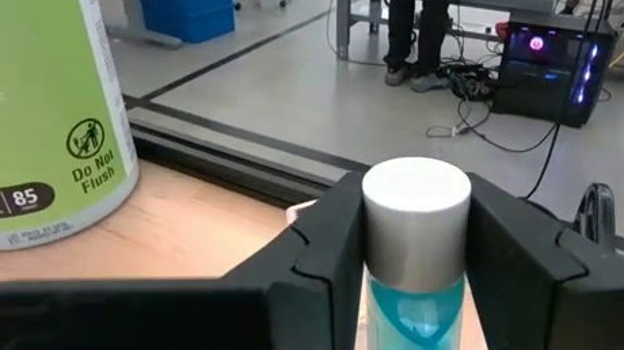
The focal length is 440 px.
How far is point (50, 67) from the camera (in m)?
0.213
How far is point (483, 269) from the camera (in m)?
0.084
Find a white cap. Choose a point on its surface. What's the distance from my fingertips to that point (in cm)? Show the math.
Where the fingertips would meet: at (409, 189), depth ~ 10.9 cm
White cap: at (414, 187), depth ~ 8.9 cm
Ahead = object depth - fingertip depth = 8.9 - 10.9 = -2.0 cm
Right of the fingertips ~ -0.1 cm
Down from the fingertips ~ -0.4 cm
Total distance = sqrt(ahead**2 + right**2 + down**2) = sqrt((-2.0)**2 + (-0.1)**2 + (-0.4)**2) = 2.0 cm
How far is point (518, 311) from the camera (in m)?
0.069
